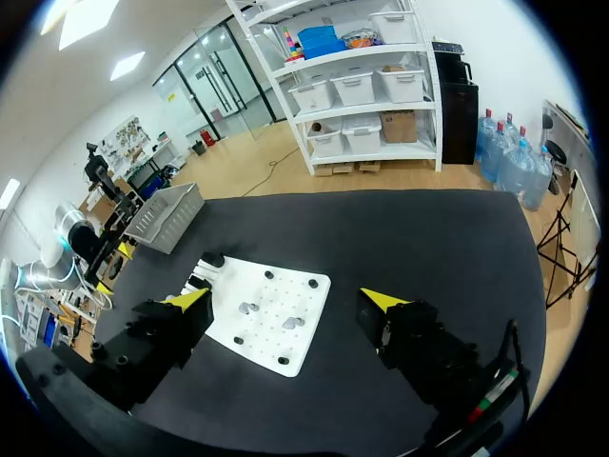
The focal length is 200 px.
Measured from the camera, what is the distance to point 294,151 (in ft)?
7.575

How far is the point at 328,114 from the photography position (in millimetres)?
1312

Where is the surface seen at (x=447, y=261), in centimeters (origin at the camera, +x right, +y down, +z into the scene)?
(22.7, 5.7, 22.6)

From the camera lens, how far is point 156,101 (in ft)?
11.282

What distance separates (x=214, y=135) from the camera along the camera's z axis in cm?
406.2

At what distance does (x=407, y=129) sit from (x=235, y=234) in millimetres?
1548

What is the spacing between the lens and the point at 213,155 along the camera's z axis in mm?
3472

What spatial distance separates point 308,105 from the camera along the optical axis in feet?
4.404

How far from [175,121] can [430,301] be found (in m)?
5.592

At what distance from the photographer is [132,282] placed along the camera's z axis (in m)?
0.493

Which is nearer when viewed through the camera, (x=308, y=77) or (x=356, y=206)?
(x=356, y=206)

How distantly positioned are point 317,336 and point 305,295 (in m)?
0.065

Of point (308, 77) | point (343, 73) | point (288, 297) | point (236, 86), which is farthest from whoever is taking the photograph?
point (236, 86)

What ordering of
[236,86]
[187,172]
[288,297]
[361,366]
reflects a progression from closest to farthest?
[361,366] < [288,297] < [236,86] < [187,172]

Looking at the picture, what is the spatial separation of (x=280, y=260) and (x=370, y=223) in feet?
0.559

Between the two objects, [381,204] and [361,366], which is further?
[381,204]

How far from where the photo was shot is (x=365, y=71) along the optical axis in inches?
40.43

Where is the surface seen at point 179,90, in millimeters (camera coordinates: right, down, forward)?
(-2611, -3040, 3367)

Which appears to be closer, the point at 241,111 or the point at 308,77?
the point at 308,77

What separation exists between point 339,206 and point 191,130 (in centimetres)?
506.3

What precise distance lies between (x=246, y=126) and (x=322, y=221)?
3706 millimetres

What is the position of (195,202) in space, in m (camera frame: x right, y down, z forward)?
(-0.305, -0.063, 0.582)

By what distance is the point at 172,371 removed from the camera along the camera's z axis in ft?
0.833
